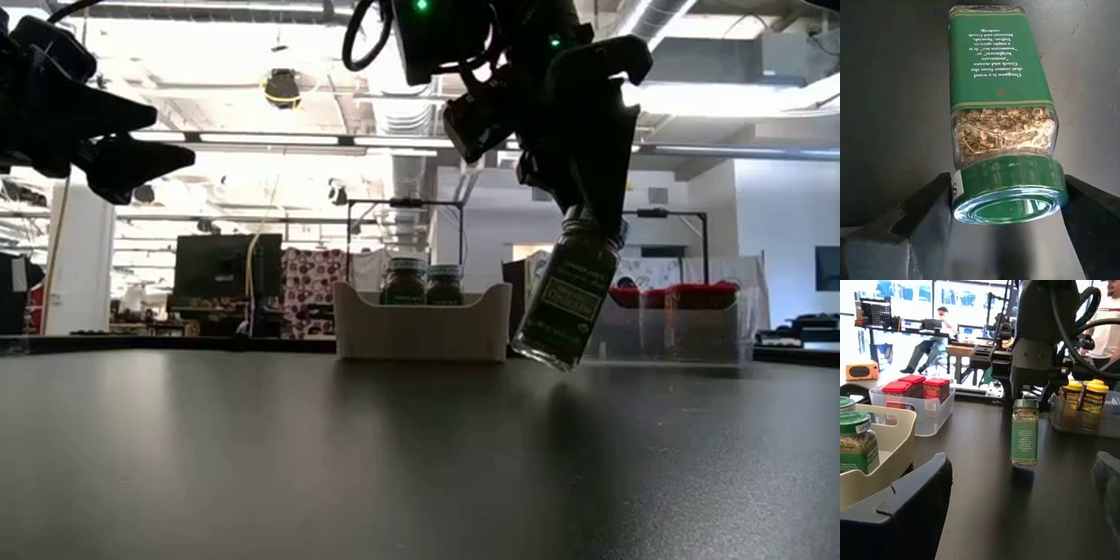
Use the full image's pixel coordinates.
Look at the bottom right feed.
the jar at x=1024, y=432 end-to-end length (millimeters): 104
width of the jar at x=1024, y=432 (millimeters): 40
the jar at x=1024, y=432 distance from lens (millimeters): 386
